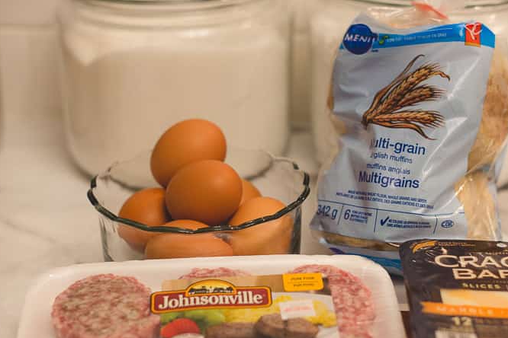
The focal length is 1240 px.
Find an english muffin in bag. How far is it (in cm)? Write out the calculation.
Location: (415, 136)
Edge pixels: (381, 263), (445, 25)
Size in pixels = √((445 - 381)² + (263 - 25)²) = 246 px
Actual size ≈ 17.7 cm
Distance from the camera = focal length × actual size / size in pixels = 1240 × 17.7 / 246 = 89.2 cm
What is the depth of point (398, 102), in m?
0.88
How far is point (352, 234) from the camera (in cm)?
88.8
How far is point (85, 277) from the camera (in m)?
0.83
